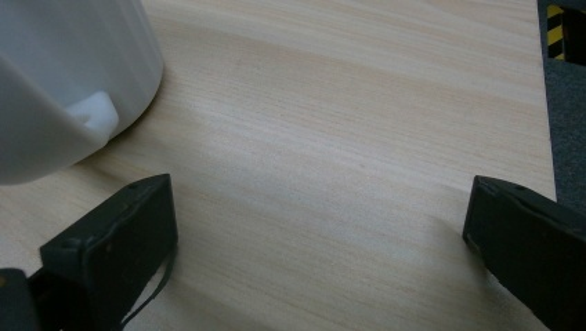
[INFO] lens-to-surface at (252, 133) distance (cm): 12.0
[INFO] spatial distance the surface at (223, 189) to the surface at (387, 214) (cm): 5.8
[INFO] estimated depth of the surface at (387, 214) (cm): 10.3
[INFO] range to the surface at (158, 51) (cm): 12.7
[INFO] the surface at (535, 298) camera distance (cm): 6.5
